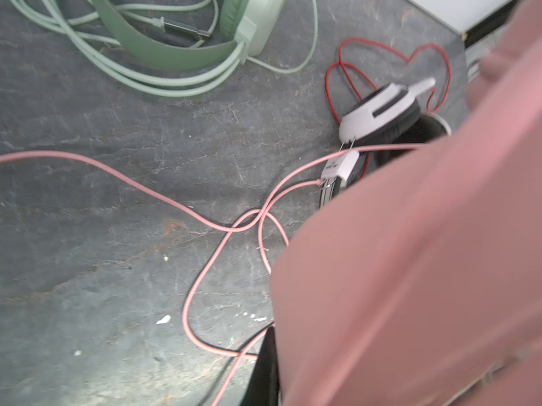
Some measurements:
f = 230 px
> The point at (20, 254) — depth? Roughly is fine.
0.19 m
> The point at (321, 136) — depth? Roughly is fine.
0.32 m
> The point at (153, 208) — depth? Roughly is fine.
0.23 m
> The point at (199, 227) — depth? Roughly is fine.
0.25 m
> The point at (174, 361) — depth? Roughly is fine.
0.22 m
